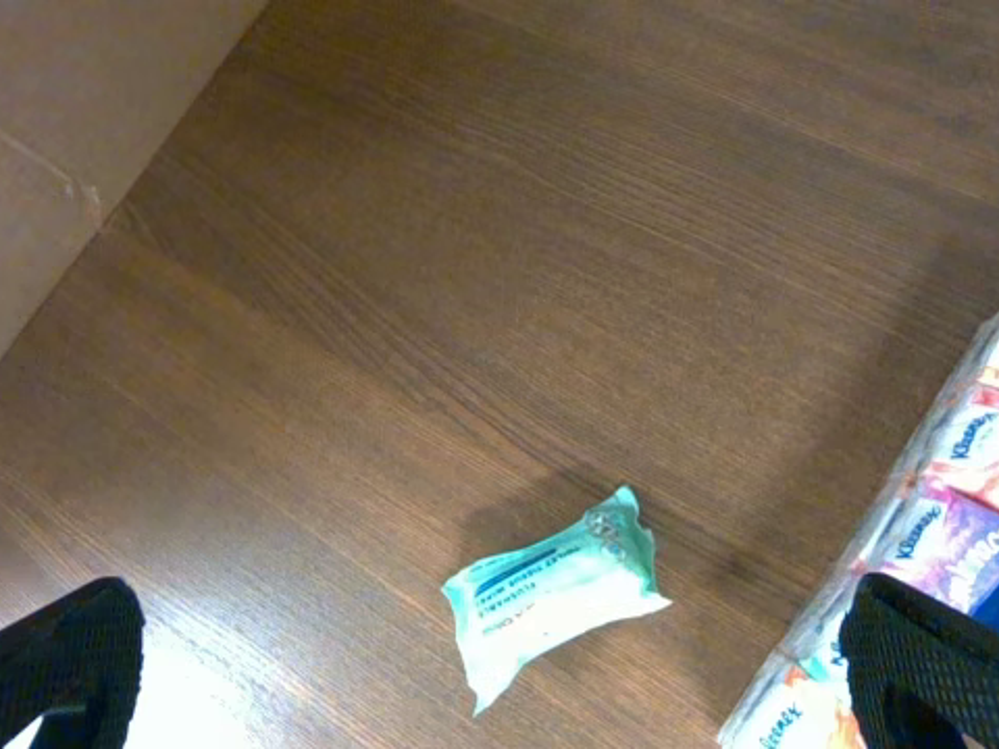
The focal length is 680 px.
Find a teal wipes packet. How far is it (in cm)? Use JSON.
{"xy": [540, 593], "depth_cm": 33.7}
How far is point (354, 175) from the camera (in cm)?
48.7
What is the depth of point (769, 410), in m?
0.39
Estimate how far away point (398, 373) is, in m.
0.44
